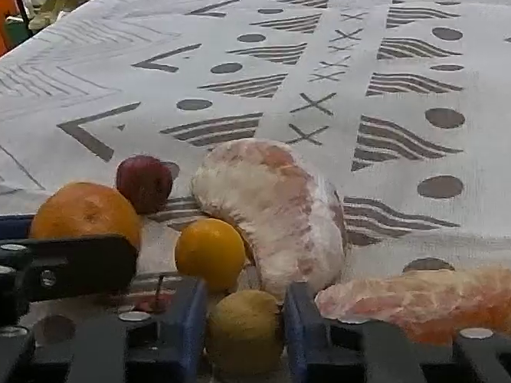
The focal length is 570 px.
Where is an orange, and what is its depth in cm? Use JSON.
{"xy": [78, 209], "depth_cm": 18.8}
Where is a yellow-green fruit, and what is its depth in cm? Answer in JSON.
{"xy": [244, 341], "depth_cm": 13.2}
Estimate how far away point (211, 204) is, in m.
0.229
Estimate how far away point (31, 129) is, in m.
0.311
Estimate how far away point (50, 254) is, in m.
0.151
